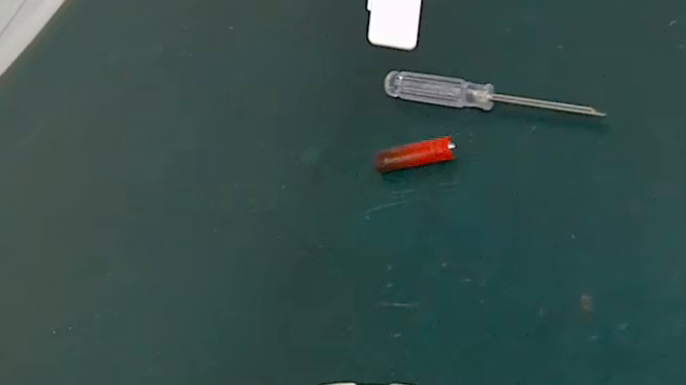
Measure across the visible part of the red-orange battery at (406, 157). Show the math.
Actual size ≈ 4.9 cm
Opposite edges: (374, 164), (453, 148)
Size in the image = √((453 − 374)² + (164 − 148)²) = 81 px
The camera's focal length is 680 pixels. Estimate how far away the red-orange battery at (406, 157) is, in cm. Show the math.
Distance from the camera = focal length × actual size ÷ size in the image = 680 × 4.9 ÷ 81 = 41.1 cm
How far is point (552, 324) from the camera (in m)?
0.32
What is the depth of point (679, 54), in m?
0.40
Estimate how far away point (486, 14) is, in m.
0.47
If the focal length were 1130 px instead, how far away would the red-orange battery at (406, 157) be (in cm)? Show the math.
Distance from the camera = focal length × actual size ÷ size in the image = 1130 × 4.9 ÷ 81 = 68.4 cm
